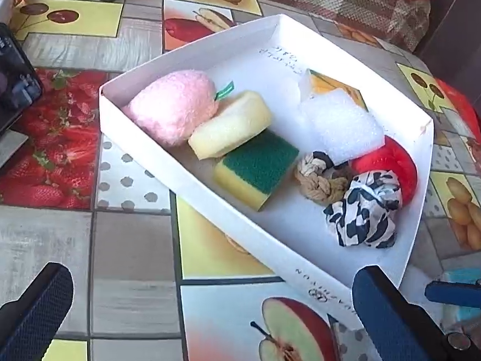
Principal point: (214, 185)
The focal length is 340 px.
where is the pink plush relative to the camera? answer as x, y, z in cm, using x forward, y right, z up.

22.1, -2.7, 4.7

